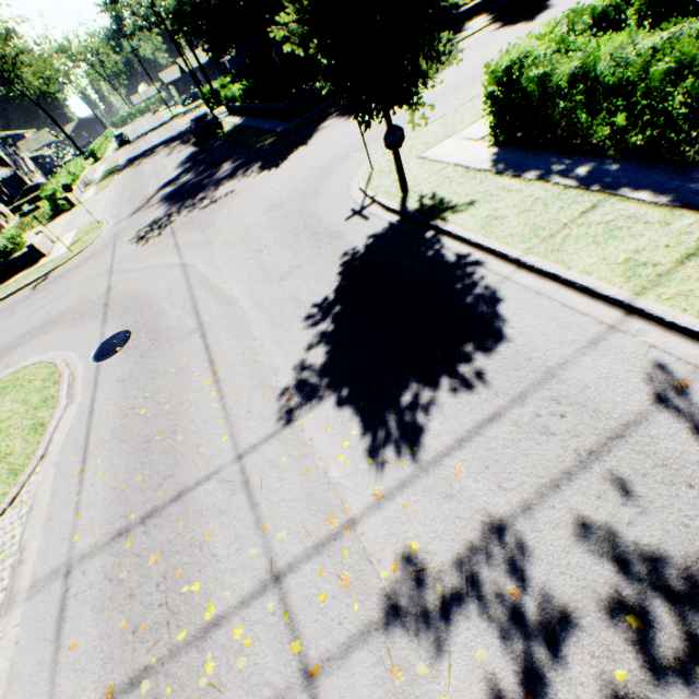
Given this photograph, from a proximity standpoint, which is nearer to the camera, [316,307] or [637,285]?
[637,285]

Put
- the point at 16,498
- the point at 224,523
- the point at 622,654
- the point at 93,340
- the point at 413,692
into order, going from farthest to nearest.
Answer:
the point at 93,340 > the point at 16,498 > the point at 224,523 > the point at 413,692 > the point at 622,654

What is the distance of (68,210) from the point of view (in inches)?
1141

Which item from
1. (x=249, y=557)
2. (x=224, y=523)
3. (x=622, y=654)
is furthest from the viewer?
(x=224, y=523)

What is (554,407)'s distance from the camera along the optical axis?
401cm

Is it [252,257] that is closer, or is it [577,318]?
[577,318]

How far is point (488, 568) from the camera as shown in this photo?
127 inches

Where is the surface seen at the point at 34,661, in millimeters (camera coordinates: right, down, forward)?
(-3691, 3652, 4094)

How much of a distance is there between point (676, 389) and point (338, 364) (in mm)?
4169

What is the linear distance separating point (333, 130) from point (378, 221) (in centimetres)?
1029

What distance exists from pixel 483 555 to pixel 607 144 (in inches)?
329

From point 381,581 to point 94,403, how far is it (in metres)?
7.11

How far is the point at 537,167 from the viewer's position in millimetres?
7484

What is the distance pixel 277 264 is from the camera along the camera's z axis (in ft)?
29.1

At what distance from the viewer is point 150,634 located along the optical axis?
3857mm

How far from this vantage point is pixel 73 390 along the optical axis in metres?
8.20

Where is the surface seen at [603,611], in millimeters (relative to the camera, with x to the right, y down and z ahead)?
(2024, 2085, 2785)

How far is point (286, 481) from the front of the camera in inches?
180

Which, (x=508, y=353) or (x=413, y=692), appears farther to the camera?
(x=508, y=353)

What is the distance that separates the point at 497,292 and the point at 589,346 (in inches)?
63.6

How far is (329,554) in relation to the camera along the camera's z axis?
378 centimetres

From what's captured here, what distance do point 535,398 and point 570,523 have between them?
4.60 feet

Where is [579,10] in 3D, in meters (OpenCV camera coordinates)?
(5.74, -8.46, 8.72)
